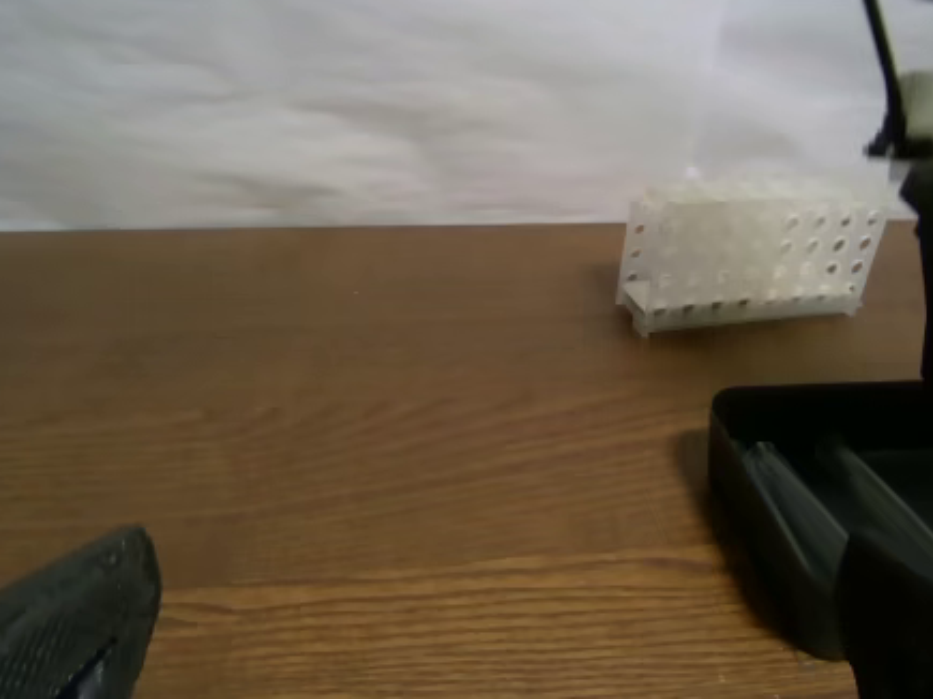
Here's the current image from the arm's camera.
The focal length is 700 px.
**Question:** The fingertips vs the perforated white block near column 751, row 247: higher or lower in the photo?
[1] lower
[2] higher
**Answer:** 1

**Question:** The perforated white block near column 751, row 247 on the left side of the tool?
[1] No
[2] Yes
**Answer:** 1

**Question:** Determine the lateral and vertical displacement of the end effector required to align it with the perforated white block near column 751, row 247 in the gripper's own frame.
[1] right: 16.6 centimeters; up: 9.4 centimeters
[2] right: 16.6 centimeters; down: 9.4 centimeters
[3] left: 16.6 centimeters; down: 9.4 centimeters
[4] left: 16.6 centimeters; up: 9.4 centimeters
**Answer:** 2

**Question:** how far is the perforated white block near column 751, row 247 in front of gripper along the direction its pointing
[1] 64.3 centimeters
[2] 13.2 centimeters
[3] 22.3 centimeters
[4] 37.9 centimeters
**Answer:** 4

